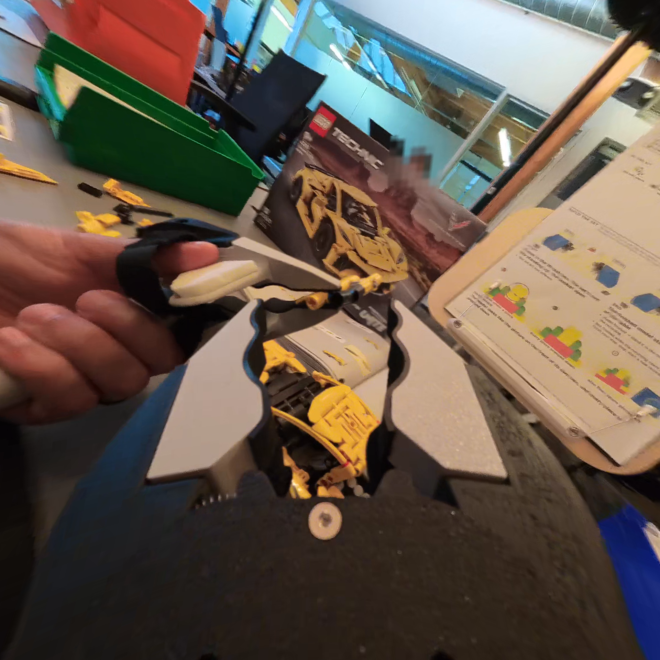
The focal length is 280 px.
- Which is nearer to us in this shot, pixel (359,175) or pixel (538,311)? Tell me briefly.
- Measured from the camera, the closer of pixel (359,175) and pixel (538,311) is pixel (538,311).
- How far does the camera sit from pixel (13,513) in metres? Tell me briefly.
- From the viewpoint of this photo, pixel (13,513) is 0.130 m away.
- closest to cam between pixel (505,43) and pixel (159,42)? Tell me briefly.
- From the camera's viewpoint, the closer of pixel (505,43) and pixel (159,42) is pixel (159,42).
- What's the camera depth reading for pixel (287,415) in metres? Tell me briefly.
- The camera is separated from pixel (287,415) by 0.208 m.
